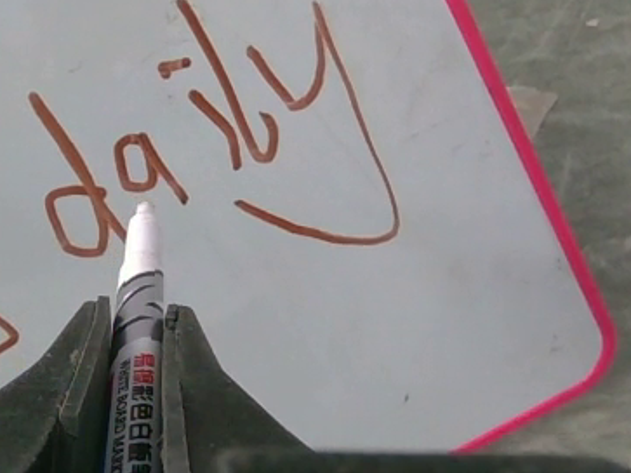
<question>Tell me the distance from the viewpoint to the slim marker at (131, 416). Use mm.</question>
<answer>approx. 105 millimetres</answer>
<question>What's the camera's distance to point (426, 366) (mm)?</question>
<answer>approx. 324 millimetres</answer>
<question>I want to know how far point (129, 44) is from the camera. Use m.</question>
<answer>approx. 0.246 metres</answer>
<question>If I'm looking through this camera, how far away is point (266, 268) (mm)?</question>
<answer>approx. 293 millimetres</answer>
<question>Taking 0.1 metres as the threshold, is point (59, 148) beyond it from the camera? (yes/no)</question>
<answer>yes</answer>
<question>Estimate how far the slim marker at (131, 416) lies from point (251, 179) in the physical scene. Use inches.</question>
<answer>approx. 7.0 inches</answer>
